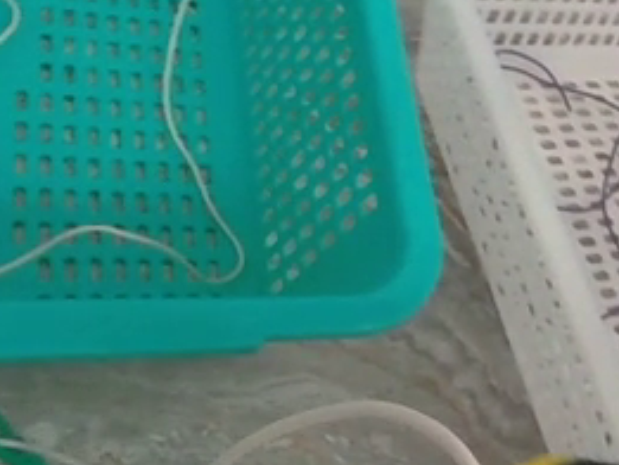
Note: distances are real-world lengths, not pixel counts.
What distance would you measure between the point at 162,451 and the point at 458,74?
191mm

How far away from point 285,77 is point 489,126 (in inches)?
3.60

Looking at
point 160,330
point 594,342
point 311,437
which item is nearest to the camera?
point 160,330

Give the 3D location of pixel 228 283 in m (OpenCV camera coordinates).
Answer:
(-0.031, 0.020, 0.388)

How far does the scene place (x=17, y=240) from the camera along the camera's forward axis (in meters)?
0.37

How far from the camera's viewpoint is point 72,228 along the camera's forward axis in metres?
0.38

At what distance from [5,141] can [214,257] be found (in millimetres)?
92

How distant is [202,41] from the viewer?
0.44 m

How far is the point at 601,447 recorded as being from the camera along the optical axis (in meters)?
0.32

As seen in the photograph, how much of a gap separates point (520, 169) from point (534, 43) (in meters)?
0.19

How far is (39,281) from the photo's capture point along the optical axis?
369 mm

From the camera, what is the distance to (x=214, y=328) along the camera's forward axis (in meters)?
0.27

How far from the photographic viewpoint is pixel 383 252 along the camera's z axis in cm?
30.9

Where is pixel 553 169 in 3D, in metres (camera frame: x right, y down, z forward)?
(0.125, -0.032, 0.465)

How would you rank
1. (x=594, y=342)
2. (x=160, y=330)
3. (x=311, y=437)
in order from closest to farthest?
(x=160, y=330) → (x=594, y=342) → (x=311, y=437)

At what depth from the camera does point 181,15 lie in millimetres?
443

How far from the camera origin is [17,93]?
405 mm

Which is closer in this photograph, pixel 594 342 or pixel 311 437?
pixel 594 342

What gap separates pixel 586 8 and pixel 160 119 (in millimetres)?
231

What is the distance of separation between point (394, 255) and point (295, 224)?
75 millimetres

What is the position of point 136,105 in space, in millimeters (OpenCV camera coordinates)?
(-72, -55, 419)

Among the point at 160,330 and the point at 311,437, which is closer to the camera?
the point at 160,330
